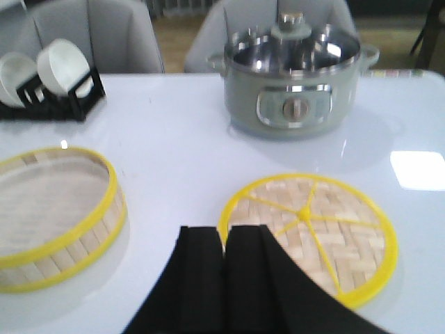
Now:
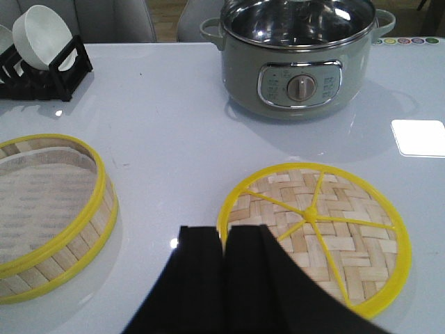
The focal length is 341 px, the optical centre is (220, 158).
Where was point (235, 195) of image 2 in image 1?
[235, 200]
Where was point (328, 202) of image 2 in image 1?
[321, 205]
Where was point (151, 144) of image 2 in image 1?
[158, 158]
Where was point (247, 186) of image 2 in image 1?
[247, 192]
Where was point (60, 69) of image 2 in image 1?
[77, 95]
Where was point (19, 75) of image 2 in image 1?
[39, 100]
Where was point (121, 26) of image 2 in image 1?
[133, 60]
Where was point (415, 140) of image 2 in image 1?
[402, 156]
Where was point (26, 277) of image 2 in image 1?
[40, 267]
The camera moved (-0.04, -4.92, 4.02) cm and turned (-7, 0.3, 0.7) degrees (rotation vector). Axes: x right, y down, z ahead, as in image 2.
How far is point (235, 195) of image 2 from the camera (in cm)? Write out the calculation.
Same point in image 1: (235, 200)
Lens distortion: small
With the camera's turn undone = (235, 200) rotated by (7, -0.3, -0.7) degrees = (233, 158)
Shift in y = 158 - 195 = -37 px
Pixels from centre = 158 - 158 = 0 px
Depth = (focal length * move down - pixels from centre * move ahead) / shift = (341 * (-4.92) - 0 * 4.02) / (-37) = (-1677.72 - 0) / (-37) = -1677.72 / (-37) = 45.3 cm
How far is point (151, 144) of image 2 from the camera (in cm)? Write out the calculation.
Same point in image 1: (158, 158)
Lens distortion: small
With the camera's turn undone = (158, 158) rotated by (7, -0.3, -0.7) degrees = (155, 117)
Shift in y = 117 - 144 = -27 px
Pixels from centre = 117 - 158 = -41 px
Depth = (focal length * move down - pixels from centre * move ahead) / shift = (341 * (-4.92) - (-41) * 4.02) / (-27) = (-1677.72 - (-164.82)) / (-27) = -1512.9 / (-27) = 56.0 cm
